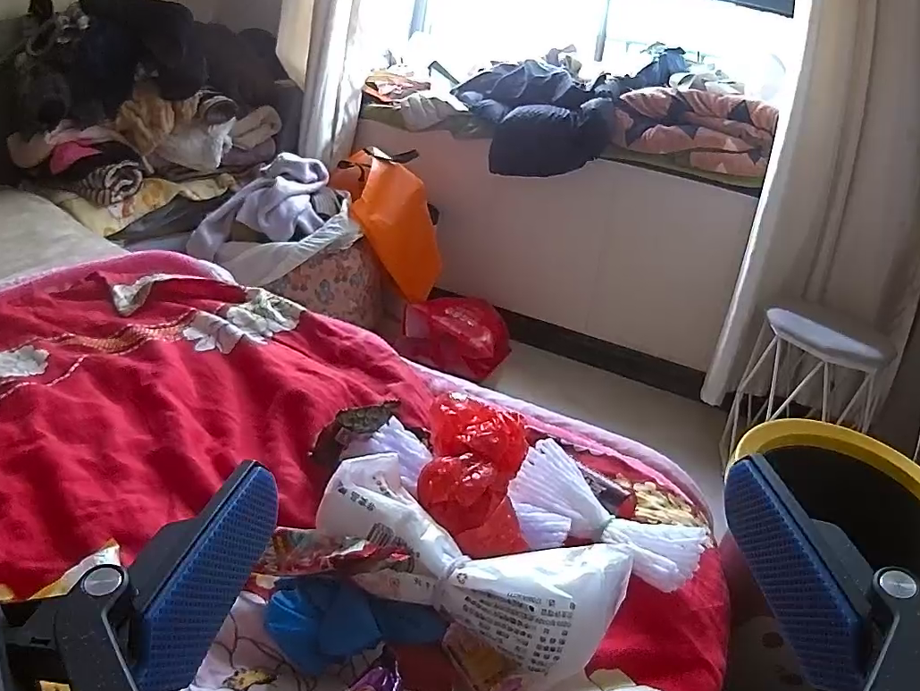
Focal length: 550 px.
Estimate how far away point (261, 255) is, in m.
1.39
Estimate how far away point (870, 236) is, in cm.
117.0
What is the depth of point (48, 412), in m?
0.33
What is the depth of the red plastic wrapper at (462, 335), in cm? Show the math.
Real size ≈ 33.5 cm
Edge pixels: (404, 318), (509, 349)
Apparent size = sqrt((509 - 404)^2 + (349 - 318)^2) = 109 px
Depth = focal length * real size / apparent size = 550 * 33.5 / 109 = 169.0 cm
